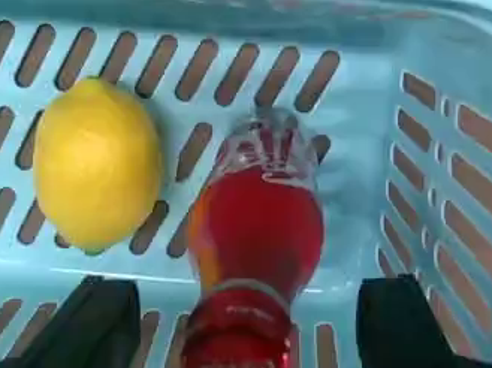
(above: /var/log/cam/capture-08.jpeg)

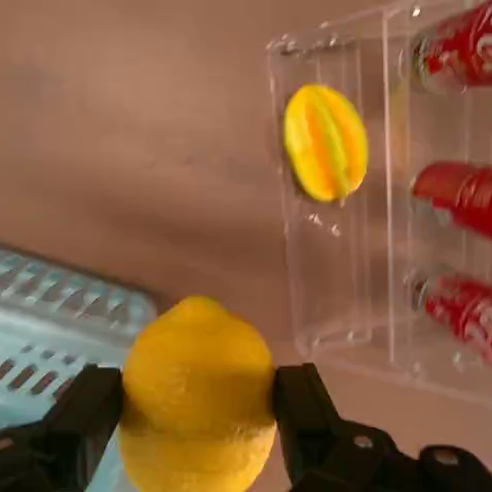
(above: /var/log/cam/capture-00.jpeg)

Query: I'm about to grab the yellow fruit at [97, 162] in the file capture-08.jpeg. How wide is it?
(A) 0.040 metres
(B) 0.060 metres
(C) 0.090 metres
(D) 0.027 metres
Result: (B) 0.060 metres
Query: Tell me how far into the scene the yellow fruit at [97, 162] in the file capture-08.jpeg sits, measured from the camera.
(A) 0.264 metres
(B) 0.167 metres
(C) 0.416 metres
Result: (A) 0.264 metres
